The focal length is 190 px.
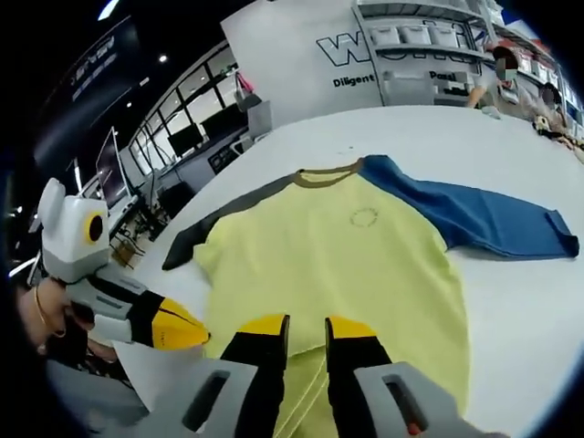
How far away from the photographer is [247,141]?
205.2 centimetres

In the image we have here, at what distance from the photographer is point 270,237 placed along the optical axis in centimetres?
25.0

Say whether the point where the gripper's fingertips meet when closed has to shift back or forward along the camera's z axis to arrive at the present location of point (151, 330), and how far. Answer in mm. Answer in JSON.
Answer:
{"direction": "back", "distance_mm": 39}

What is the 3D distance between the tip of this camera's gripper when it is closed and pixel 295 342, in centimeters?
4.4

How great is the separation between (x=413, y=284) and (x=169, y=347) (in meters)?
0.201

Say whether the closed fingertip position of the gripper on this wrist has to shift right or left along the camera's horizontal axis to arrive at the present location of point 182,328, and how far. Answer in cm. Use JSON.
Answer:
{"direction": "left", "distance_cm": 10.2}

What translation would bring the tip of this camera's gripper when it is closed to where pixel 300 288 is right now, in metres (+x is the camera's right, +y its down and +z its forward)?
(-0.013, 0.003, 0.052)

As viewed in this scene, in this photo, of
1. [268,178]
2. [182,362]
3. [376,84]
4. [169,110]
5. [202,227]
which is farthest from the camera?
[169,110]

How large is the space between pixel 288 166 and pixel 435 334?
42.5 cm

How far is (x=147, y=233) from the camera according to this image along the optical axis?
107.27 inches

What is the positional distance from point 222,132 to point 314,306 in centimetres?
324.1

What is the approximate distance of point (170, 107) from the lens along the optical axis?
117.86 inches

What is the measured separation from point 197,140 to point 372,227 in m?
3.039

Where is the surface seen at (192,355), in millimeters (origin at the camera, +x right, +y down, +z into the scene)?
(-118, 137, 149)

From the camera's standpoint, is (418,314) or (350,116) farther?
(350,116)

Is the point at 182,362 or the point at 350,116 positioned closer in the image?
the point at 182,362

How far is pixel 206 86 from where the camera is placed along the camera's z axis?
2.625m

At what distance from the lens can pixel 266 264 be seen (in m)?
0.217

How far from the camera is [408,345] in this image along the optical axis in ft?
0.351

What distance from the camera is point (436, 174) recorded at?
0.242m

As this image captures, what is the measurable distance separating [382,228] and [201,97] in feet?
14.019

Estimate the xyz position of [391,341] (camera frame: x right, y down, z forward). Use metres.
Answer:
(0.066, 0.084, 0.115)

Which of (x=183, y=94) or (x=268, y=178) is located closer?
(x=268, y=178)

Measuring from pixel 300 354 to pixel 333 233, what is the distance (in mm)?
137

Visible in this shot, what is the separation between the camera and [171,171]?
1979mm

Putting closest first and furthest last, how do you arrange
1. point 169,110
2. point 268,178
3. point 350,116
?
point 268,178 → point 350,116 → point 169,110

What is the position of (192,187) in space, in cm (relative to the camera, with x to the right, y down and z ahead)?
(-138.0, -51.3, 207.5)
